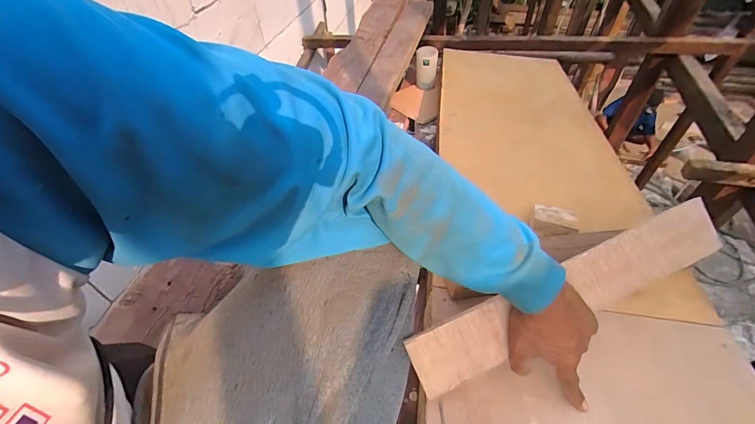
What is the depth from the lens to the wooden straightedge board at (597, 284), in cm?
41.7
